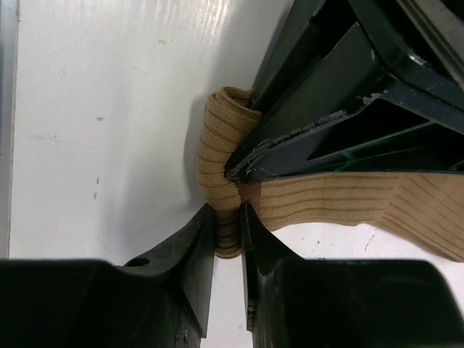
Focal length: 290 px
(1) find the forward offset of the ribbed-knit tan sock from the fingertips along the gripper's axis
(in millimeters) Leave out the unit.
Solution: 25
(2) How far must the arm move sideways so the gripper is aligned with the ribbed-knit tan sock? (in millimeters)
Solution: 129 to the right
